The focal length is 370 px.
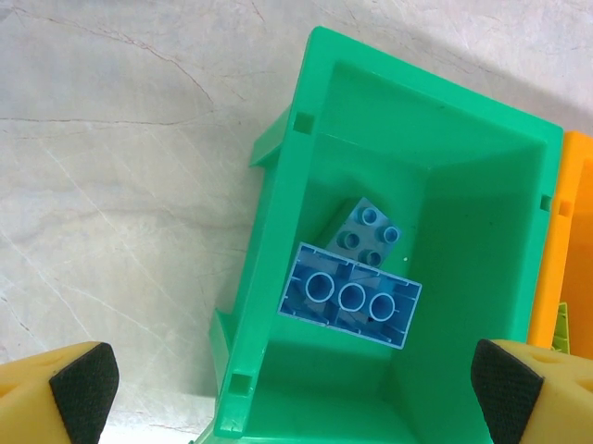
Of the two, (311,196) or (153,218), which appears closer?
(153,218)

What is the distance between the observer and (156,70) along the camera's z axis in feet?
0.604

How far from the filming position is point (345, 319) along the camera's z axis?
169 mm

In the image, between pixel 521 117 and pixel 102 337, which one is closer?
pixel 521 117

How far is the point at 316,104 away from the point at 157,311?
130 mm

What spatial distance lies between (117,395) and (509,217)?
20.6 centimetres

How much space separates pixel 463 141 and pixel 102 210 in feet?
0.582

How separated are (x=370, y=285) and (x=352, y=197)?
0.190ft

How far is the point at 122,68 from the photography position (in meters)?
0.180

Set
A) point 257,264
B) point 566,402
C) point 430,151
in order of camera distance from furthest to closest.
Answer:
point 430,151
point 257,264
point 566,402

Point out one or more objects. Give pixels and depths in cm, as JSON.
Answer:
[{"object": "green container", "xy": [483, 240], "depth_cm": 17.4}]

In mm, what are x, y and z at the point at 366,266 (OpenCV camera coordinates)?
(33, 19, 161)

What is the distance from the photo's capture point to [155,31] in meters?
0.184

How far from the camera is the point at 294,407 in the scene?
181 mm

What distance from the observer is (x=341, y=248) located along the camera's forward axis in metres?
0.189

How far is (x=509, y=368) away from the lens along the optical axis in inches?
3.08

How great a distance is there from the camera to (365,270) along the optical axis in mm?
165

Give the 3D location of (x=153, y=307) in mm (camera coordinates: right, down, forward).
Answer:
(-70, 43, 184)
